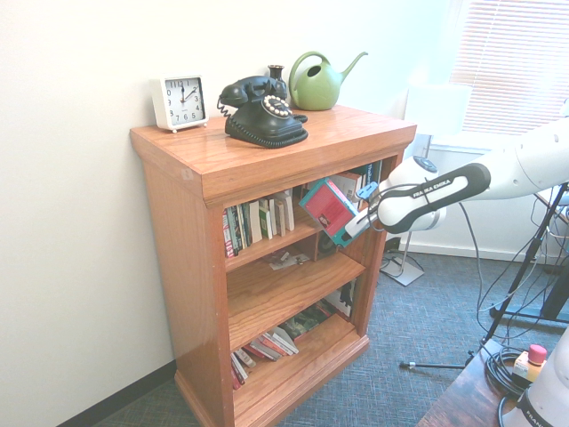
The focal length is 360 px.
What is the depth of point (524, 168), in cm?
63.4
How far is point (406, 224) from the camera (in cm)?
77.7
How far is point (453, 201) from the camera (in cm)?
70.4
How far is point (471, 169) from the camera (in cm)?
67.6
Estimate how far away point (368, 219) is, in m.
0.924
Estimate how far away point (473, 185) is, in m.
0.673
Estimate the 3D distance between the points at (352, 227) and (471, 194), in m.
0.324
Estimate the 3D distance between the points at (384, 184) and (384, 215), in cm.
14.7
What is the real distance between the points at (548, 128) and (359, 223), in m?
0.438
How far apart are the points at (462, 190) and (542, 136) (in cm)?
15.2
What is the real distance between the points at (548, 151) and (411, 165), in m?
0.288
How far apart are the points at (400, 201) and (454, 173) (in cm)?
12.5
